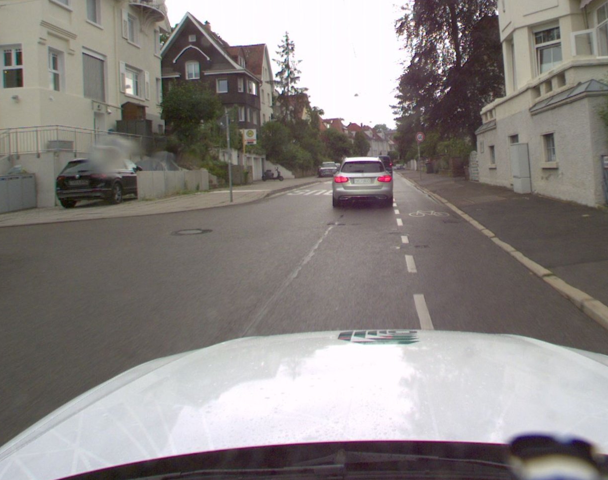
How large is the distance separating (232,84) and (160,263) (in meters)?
46.0

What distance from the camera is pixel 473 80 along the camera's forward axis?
68.0 ft

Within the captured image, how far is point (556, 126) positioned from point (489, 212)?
2.63m

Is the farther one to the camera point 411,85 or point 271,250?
point 411,85

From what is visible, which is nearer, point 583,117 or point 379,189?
point 583,117

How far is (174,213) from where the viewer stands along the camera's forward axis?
45.9 ft

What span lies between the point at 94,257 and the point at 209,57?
47514mm

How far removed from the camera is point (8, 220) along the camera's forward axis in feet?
50.3

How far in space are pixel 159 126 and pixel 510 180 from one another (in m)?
23.5

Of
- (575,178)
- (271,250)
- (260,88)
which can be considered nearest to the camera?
(271,250)

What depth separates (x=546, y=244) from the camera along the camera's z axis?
677 cm

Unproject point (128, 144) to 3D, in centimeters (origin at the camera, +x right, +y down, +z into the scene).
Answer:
(-820, -459, 2396)

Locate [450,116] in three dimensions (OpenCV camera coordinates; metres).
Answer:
(7.11, -5.77, 22.08)

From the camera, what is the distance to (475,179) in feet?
71.4

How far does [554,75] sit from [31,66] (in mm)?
20225

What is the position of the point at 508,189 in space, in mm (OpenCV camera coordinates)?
(6555, -1536, 14746)

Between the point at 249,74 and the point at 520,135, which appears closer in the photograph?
the point at 520,135

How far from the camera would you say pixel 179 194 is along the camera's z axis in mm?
20635

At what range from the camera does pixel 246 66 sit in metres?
56.8

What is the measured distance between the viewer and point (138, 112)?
26770 mm

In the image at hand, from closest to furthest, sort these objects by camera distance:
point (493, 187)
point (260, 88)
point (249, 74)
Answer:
point (493, 187)
point (249, 74)
point (260, 88)

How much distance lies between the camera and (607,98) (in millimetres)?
8459

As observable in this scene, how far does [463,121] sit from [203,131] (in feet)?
64.6
